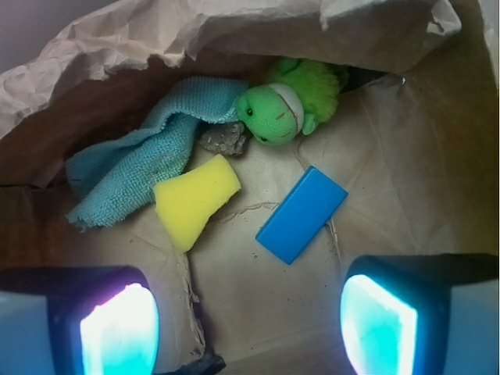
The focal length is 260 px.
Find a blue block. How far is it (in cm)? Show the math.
Pixel: (302, 215)
Endpoints: (272, 252), (331, 179)
Apparent span = √((331 − 272)² + (252 − 179)²) = 94 px
Actual span ≈ 6.2 cm
Depth = focal length × actual span ÷ apparent span = 260 × 6.2 ÷ 94 = 17.1 cm
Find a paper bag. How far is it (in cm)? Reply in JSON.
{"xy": [406, 173], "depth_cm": 18.2}
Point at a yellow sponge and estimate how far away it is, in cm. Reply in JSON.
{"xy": [194, 198], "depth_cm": 16.0}
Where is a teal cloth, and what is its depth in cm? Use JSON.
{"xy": [141, 167], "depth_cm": 16.1}
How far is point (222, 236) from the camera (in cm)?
18.9
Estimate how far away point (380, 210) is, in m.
0.181
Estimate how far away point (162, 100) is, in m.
0.142
